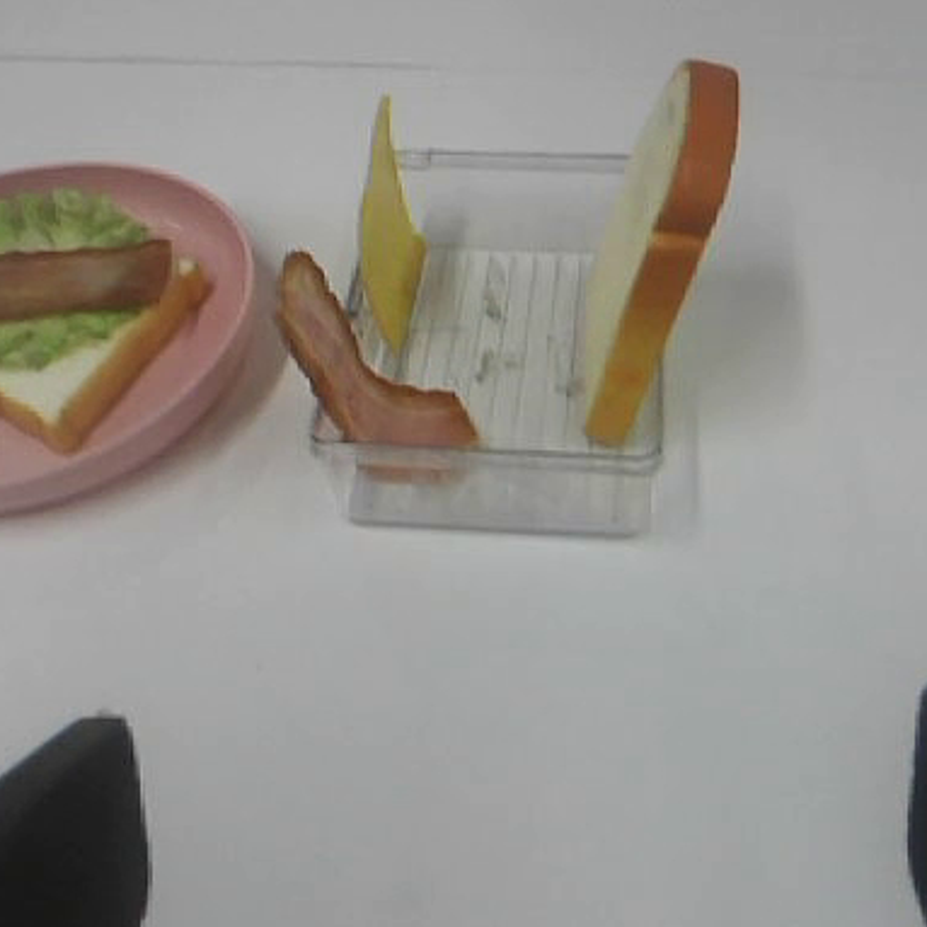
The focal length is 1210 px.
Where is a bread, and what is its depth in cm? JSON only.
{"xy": [683, 156], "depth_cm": 41.7}
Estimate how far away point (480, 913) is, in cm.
38.0
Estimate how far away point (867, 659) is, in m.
0.434
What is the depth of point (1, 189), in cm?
59.8
